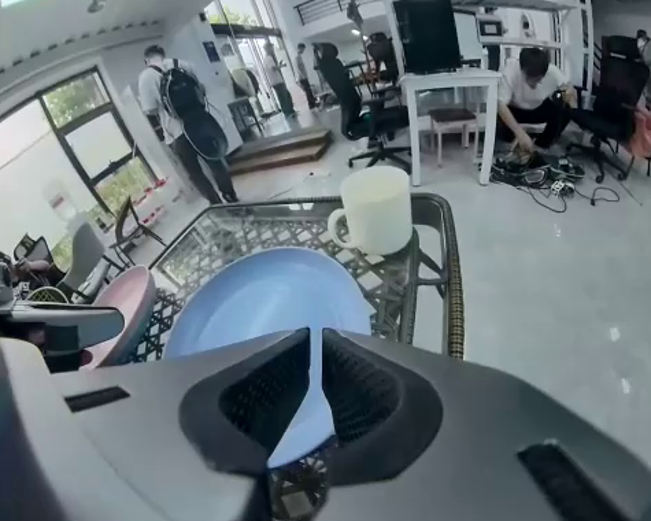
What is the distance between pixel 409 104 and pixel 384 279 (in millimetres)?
1273

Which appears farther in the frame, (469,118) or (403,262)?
(469,118)

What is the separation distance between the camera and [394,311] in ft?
0.755

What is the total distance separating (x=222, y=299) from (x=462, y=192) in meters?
1.534

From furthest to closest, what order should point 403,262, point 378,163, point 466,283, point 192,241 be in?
point 378,163 > point 466,283 > point 192,241 > point 403,262

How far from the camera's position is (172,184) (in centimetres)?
229.1

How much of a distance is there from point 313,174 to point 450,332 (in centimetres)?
206.8

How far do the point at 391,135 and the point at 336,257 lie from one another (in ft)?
5.554

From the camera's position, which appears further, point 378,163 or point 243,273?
point 378,163

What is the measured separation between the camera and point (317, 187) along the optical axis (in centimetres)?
181.0

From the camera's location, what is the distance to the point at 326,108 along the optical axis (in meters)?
3.291

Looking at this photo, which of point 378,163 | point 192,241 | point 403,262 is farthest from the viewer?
point 378,163

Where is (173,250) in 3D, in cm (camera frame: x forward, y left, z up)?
(45.9, 38.9, 1.6)

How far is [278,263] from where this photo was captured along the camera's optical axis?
11.29 inches

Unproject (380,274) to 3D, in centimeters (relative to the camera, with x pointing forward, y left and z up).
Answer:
(26.7, -7.1, -2.0)

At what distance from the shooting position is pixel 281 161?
2.398 metres

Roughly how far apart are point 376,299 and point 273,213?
0.295 m

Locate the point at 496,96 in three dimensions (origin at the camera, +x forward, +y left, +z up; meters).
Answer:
(0.755, -1.003, 0.893)

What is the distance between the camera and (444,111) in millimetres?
1304

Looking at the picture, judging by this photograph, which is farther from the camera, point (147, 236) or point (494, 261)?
point (147, 236)

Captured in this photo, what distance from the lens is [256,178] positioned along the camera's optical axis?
240.2cm

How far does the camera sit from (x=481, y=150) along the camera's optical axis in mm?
1383

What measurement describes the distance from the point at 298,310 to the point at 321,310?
1.25 inches
